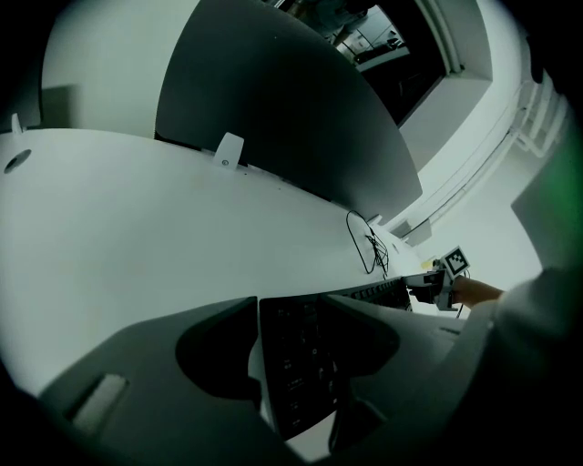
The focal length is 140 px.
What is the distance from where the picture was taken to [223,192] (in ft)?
0.60

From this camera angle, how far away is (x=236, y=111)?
16.1cm

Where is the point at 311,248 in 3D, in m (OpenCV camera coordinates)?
(0.034, 0.031, 0.219)

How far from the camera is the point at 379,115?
190 mm

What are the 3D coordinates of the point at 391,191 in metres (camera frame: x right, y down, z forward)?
(0.336, -0.128, 0.387)

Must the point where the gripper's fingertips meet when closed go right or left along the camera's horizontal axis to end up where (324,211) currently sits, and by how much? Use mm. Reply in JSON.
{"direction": "right", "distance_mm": 79}

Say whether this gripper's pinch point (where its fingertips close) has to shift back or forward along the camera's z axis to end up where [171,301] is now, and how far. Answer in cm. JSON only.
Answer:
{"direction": "back", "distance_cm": 2.7}

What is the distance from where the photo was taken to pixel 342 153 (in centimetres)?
25.8

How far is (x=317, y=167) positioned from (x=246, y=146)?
15.1 cm

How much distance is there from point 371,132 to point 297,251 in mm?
280

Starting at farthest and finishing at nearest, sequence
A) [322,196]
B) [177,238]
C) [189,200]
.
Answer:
[322,196], [189,200], [177,238]

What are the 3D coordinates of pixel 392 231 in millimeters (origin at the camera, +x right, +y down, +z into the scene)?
(822, 13, 958)

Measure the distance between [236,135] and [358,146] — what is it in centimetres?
24.1

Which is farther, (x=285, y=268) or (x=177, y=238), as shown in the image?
(x=285, y=268)

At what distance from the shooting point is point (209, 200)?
0.16m

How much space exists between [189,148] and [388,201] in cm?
58.9

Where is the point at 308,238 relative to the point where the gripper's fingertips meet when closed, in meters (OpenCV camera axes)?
(0.024, -0.038, 0.121)

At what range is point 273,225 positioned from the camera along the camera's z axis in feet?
0.67

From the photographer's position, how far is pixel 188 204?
14.1 cm

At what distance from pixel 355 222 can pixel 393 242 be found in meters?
0.41

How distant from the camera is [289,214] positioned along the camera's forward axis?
0.796 feet

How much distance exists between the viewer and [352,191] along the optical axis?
0.36m

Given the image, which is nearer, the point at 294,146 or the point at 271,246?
the point at 271,246

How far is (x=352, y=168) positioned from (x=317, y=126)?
139 millimetres

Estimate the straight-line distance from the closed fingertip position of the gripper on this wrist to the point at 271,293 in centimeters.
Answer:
4.2

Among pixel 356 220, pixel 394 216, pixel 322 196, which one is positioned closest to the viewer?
pixel 322 196

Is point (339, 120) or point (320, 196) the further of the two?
point (320, 196)
